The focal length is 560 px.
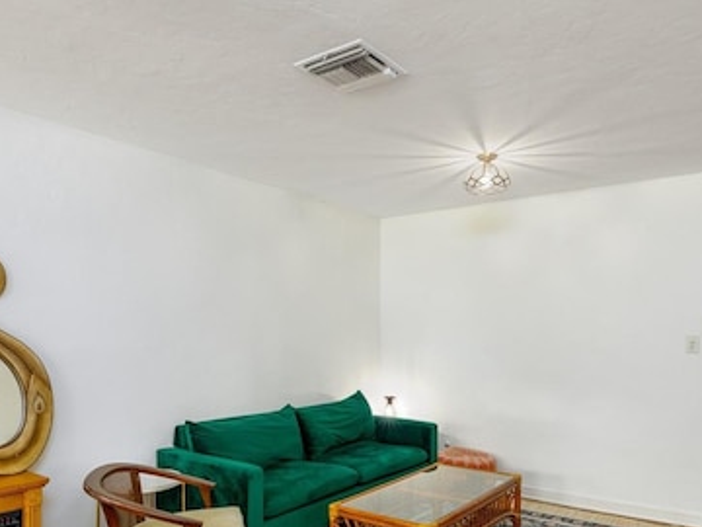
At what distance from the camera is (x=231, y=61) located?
2.50 metres

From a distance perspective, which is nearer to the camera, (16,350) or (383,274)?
(16,350)

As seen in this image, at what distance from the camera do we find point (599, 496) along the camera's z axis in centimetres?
428

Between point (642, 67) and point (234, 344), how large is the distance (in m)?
2.98

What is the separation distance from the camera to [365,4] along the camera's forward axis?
81.7 inches

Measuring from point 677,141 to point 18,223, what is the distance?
12.4 feet

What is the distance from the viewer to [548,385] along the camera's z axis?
182 inches

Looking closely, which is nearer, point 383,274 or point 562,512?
point 562,512

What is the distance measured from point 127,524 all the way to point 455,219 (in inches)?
144

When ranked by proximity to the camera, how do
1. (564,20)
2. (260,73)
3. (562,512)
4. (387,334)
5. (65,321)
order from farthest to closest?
1. (387,334)
2. (562,512)
3. (65,321)
4. (260,73)
5. (564,20)

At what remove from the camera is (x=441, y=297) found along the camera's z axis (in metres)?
5.28

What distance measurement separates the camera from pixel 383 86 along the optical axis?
2.74 meters

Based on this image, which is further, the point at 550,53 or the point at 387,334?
the point at 387,334

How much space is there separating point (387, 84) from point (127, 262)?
189 cm

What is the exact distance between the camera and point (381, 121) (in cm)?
317

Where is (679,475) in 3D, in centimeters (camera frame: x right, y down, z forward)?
(238, 154, 399)

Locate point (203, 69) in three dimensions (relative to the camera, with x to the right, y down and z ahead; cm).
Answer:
(-65, -84, 257)

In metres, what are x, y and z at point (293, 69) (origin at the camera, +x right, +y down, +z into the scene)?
(-0.25, -0.84, 2.56)

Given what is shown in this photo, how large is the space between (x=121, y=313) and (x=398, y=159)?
2.02 metres

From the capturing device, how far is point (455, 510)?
9.70 ft

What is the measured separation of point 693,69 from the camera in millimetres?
2571

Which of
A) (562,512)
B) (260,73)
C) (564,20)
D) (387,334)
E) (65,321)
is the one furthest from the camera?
(387,334)

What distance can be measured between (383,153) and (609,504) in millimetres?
3170
